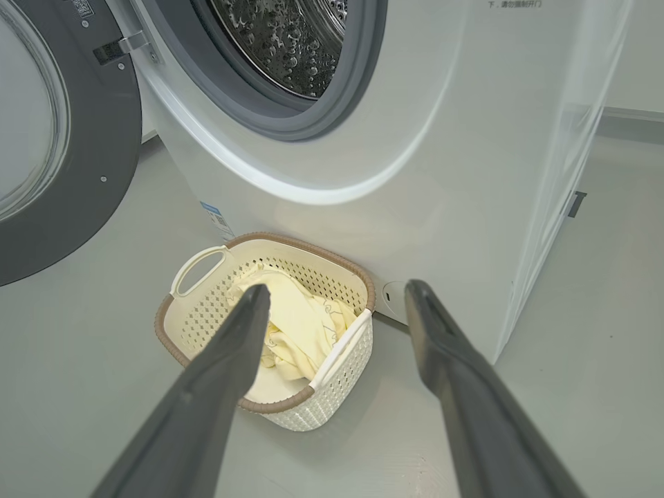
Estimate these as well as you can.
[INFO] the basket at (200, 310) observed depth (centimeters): 52.9
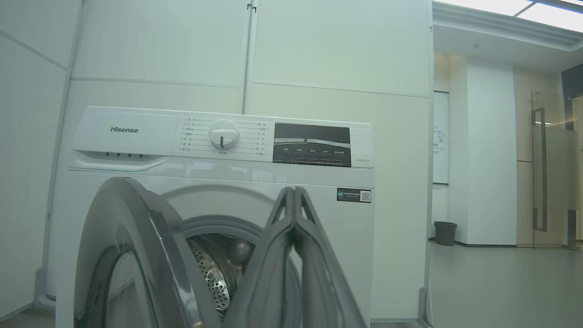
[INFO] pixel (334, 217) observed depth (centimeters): 40.7
